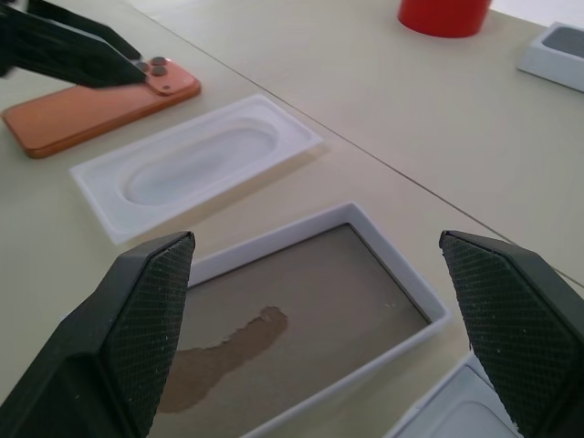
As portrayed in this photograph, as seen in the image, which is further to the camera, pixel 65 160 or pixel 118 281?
pixel 65 160

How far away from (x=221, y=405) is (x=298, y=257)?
95 mm

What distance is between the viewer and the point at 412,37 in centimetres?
47.2

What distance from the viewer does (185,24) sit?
1.641 feet

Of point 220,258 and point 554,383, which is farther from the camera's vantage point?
point 220,258

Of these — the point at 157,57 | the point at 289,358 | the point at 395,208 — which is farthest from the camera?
the point at 157,57

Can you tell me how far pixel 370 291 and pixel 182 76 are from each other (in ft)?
0.945

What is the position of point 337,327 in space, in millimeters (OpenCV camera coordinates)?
(27, 59, 197)

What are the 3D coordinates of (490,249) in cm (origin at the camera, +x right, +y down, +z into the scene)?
(4.5, 0.7, 7.9)

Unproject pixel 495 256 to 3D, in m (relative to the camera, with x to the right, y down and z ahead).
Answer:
(0.044, 0.008, 0.077)

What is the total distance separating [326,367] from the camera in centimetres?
18.0

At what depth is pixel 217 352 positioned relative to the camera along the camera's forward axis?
187 mm

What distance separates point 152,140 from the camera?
0.310m

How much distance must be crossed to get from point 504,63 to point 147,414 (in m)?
0.505

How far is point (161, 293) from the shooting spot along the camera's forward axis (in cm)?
7.7

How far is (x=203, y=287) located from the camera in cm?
21.3

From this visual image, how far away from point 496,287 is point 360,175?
0.703 feet

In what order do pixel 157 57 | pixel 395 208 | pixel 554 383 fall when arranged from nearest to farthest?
pixel 554 383 → pixel 395 208 → pixel 157 57

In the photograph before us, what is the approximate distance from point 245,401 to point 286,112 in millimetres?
245

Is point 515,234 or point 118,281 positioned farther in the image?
point 515,234

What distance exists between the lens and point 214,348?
18.8cm

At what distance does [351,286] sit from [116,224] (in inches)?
6.33

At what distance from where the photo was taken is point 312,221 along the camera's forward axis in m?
0.240
